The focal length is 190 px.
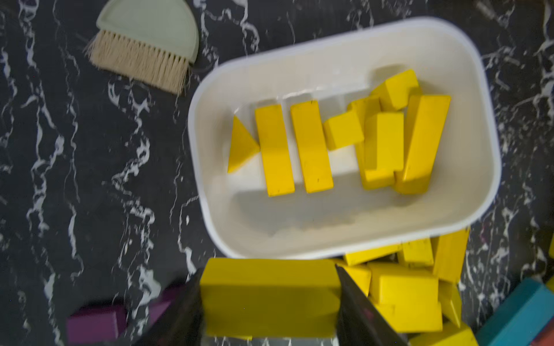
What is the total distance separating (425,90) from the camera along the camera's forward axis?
187 millimetres

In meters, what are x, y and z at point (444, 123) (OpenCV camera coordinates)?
(0.153, -0.037, 0.171)

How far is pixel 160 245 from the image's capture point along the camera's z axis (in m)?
0.231

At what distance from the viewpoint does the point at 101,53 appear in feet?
0.737

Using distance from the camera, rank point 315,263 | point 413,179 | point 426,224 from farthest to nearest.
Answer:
point 413,179, point 426,224, point 315,263

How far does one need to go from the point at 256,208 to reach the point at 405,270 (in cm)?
17.0

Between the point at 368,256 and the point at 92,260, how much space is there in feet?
1.053

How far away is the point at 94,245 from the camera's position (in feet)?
0.767

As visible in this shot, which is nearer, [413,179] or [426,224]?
[426,224]

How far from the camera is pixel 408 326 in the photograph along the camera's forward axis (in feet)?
0.664

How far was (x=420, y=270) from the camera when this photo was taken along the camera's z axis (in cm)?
20.2

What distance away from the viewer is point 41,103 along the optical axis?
23.7 centimetres

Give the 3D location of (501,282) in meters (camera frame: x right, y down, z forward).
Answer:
(0.255, 0.118, 0.214)

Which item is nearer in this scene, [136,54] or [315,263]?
[315,263]

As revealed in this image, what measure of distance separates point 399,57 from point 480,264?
0.754 feet

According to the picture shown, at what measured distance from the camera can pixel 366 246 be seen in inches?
6.14

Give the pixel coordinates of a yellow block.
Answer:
(270,306)

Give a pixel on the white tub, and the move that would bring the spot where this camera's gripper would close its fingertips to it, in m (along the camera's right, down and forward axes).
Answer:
(329, 224), offset (0.063, 0.005, 0.112)

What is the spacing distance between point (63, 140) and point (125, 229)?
0.417 ft
